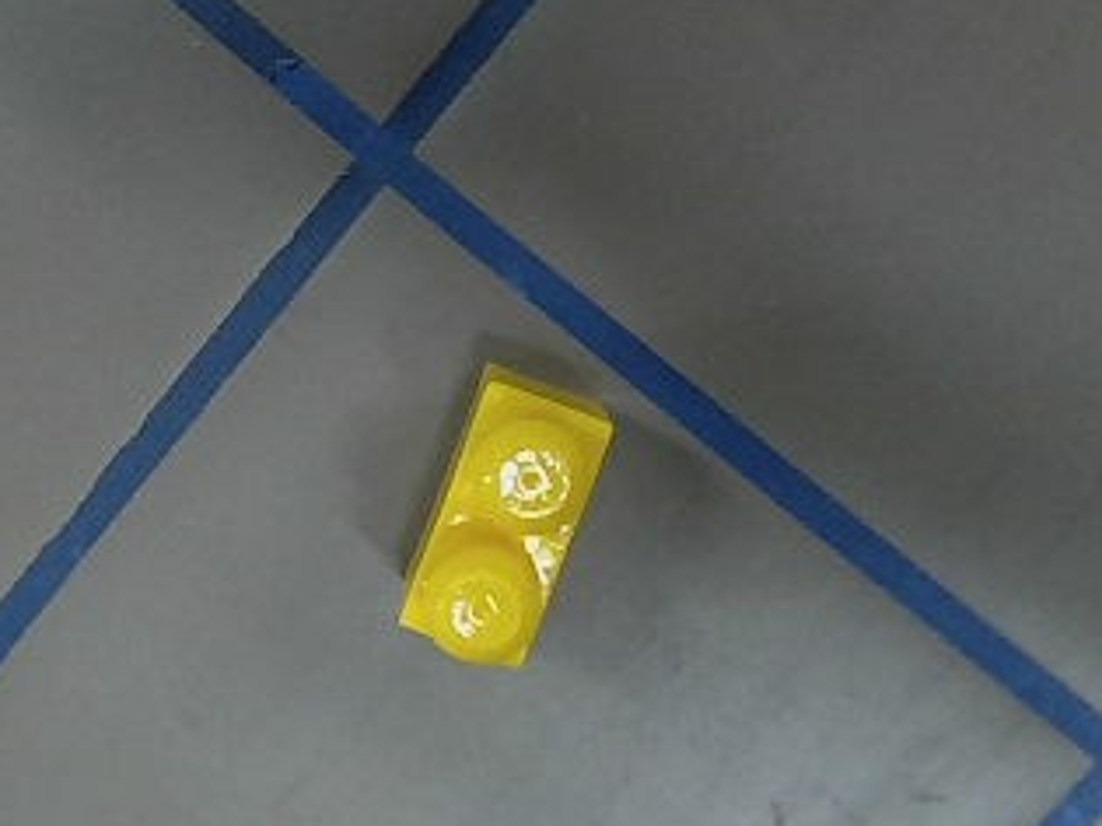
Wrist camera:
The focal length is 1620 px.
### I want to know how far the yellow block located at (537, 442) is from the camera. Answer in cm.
Relative to the camera, the yellow block located at (537, 442) sits at a depth of 36.2 cm.

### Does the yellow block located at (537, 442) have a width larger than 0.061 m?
No.

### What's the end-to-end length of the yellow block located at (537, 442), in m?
A ruler laid along the yellow block located at (537, 442) would read about 0.065 m.

